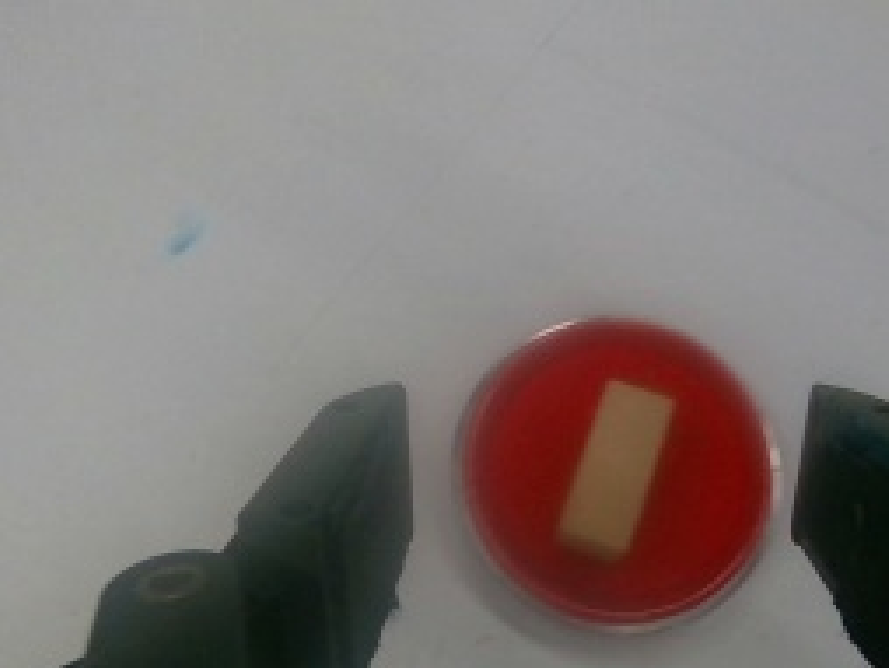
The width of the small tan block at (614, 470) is 1.5 centimetres.
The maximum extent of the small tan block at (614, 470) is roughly 3.7 centimetres.
